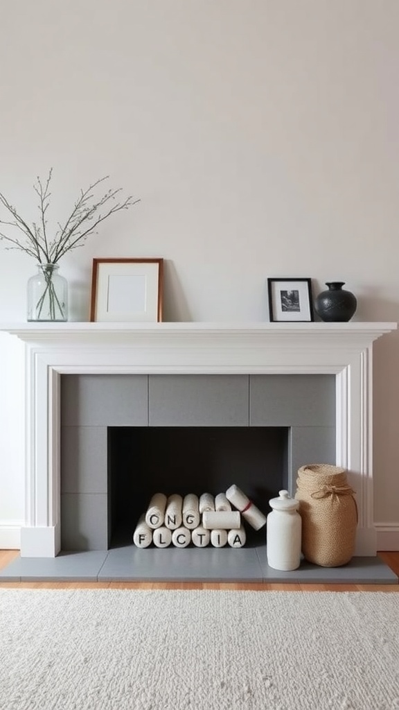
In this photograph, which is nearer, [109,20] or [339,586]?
[339,586]

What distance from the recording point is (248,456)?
2.96 meters

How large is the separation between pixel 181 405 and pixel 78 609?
0.96 m

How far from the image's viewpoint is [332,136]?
2.75 m

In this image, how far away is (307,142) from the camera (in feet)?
9.05

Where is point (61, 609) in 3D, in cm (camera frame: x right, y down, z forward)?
(-51, 94, 209)

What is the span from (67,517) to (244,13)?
256cm

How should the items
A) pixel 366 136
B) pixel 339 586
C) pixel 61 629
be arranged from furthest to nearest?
pixel 366 136, pixel 339 586, pixel 61 629

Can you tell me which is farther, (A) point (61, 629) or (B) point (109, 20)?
(B) point (109, 20)

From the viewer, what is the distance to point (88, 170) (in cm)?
279

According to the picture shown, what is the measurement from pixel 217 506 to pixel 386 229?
1565 mm

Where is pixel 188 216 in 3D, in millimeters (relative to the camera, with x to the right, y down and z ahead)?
(-56, -676, 2770)

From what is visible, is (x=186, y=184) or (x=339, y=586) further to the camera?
(x=186, y=184)

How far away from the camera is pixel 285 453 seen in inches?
110

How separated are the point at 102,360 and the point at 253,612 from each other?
1.23 meters

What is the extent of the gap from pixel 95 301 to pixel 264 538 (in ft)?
4.67

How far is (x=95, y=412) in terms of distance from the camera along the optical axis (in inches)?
103

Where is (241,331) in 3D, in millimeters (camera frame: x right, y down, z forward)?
(183, -105, 2479)

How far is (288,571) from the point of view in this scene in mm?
2389

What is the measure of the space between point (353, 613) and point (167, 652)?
716 mm

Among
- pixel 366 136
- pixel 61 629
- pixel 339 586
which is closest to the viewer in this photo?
pixel 61 629

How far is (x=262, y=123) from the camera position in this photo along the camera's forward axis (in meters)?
2.76

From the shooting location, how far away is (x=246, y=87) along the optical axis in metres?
2.76
